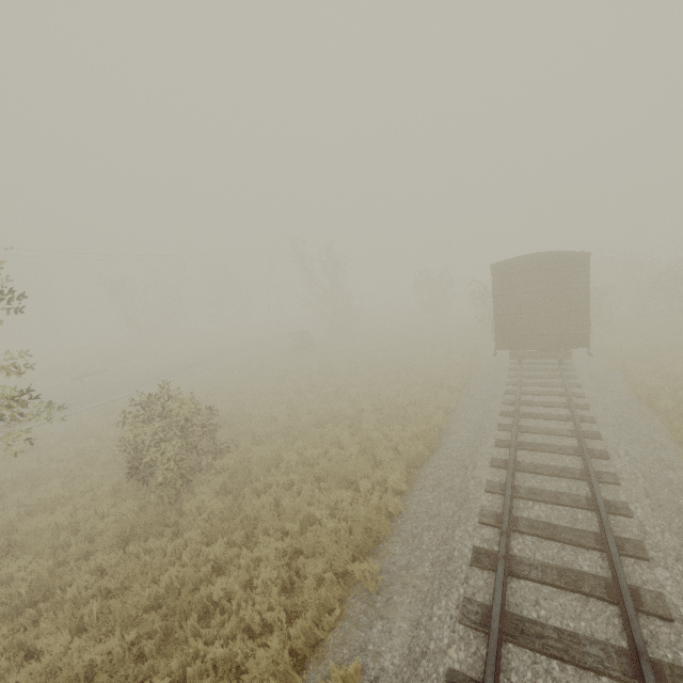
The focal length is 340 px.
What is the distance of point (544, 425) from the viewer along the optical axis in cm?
1002

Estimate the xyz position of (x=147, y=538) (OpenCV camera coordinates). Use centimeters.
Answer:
(-465, 473, 820)

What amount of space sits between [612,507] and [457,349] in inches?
631

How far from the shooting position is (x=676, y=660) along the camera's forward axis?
4.02 m

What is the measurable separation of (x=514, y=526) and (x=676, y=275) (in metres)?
27.7

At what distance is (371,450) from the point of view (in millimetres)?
10688

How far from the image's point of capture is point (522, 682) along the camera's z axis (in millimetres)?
3996

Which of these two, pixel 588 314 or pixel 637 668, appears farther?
pixel 588 314

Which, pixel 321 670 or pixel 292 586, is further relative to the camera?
pixel 292 586

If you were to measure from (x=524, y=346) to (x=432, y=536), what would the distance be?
1045cm

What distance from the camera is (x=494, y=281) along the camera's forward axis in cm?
1440

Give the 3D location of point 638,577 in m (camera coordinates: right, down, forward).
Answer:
(4.41, 3.51, 5.07)

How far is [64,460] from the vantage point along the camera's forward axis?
13.2 meters

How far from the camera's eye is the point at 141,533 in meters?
8.16

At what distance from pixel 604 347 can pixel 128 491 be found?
21.0m

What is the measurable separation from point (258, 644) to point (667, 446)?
10209 millimetres

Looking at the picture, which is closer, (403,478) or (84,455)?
(403,478)

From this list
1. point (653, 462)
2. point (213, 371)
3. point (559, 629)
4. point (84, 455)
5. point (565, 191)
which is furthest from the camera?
point (565, 191)

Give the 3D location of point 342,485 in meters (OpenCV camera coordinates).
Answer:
(0.01, 3.80, 9.05)

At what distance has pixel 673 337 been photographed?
19.1 m

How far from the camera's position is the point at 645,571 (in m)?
5.16

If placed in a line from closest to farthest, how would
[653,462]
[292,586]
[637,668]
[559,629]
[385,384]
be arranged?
[637,668], [559,629], [292,586], [653,462], [385,384]

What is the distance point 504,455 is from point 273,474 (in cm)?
642
